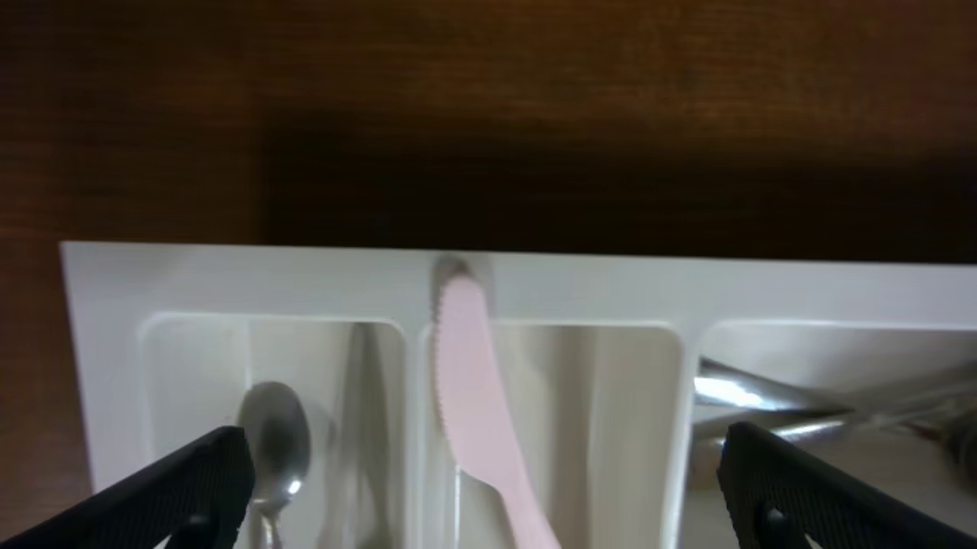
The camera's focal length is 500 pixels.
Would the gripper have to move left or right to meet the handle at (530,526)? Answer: right
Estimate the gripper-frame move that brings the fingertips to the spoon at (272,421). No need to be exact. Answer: 83mm to the left, 61mm down and 74mm forward
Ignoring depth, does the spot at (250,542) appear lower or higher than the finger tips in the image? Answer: lower
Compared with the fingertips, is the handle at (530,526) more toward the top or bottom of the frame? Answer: bottom
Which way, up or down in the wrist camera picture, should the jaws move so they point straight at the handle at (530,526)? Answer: down
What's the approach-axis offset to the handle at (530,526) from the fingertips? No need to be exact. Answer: 66mm
